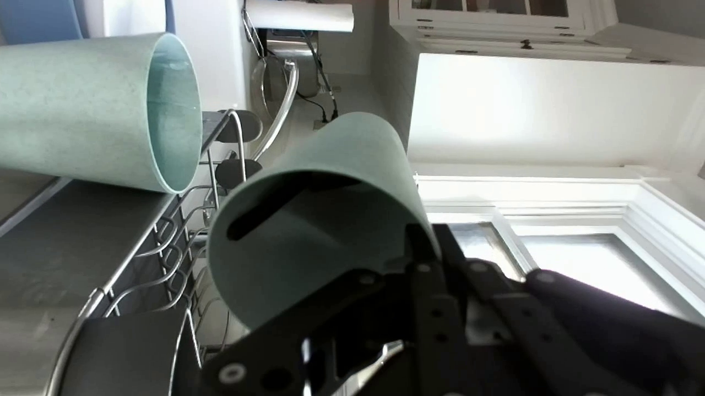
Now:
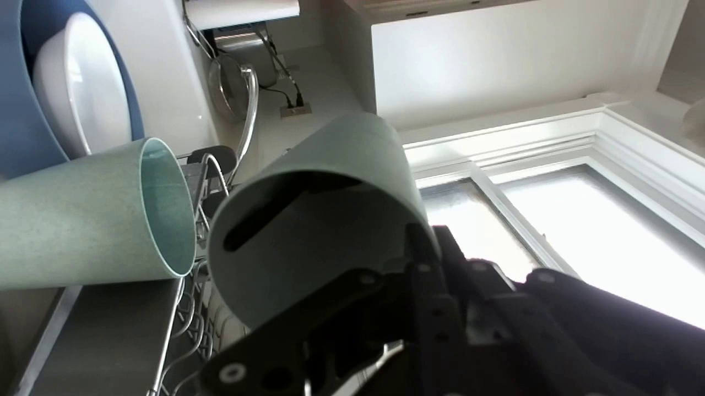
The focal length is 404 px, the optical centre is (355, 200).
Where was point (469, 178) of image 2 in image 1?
[490, 223]
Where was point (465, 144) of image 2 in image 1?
[491, 188]
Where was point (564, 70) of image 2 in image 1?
[605, 135]
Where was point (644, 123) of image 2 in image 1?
[682, 203]
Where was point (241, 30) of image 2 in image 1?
[293, 38]
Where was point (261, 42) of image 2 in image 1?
[310, 53]
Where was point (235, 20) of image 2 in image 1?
[290, 24]
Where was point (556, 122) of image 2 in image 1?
[588, 185]
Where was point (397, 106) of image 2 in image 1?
[431, 139]
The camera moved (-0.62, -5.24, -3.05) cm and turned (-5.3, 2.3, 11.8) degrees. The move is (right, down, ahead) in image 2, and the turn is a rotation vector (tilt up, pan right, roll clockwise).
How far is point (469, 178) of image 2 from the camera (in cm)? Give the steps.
In image 1: (490, 223)
Lens distortion: small
Corrected for the turn = (490, 223) rotated by (5.3, -2.3, -11.8) degrees = (471, 160)
Parallax in y = 160 - 178 = -18 px
Pixels from centre = 160 - 200 = -40 px
Depth = (focal length * move down - pixels from centre * move ahead) / parallax = (404 * (-5.24) - (-40) * (-3.05)) / (-18) = (-2116.96 - 122) / (-18) = -2238.96 / (-18) = 124.4 cm
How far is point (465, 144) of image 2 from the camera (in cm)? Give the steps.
In image 1: (491, 188)
Lens distortion: small
Corrected for the turn = (491, 188) rotated by (5.3, -2.3, -11.8) degrees = (465, 125)
Parallax in y = 125 - 144 = -19 px
Pixels from centre = 125 - 200 = -75 px
Depth = (focal length * move down - pixels from centre * move ahead) / parallax = (404 * (-5.24) - (-75) * (-3.05)) / (-19) = (-2116.96 - 228.75) / (-19) = -2345.71 / (-19) = 123.5 cm
